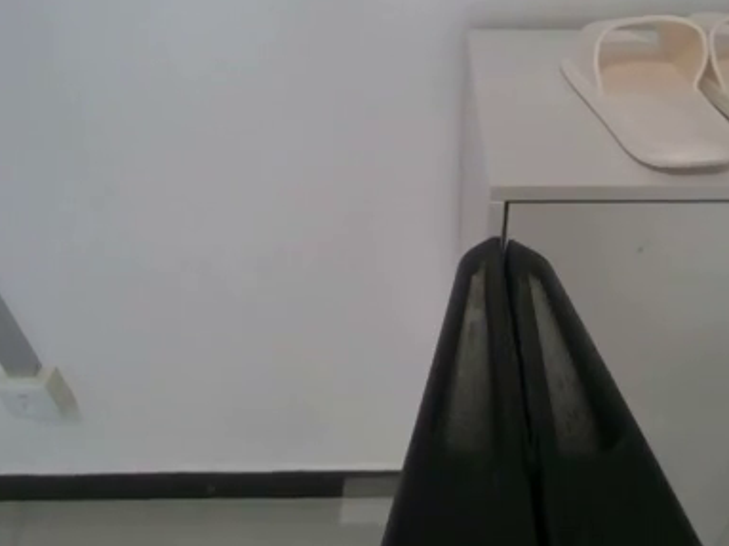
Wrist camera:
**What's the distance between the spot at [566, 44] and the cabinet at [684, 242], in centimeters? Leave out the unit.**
22.6

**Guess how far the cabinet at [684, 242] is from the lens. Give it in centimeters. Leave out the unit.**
33.7

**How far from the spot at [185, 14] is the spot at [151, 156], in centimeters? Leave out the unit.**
14.6

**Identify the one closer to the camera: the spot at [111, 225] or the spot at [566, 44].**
spot at [566, 44]

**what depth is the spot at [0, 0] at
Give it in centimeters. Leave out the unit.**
56.2

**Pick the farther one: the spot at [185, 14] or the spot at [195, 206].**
spot at [195, 206]

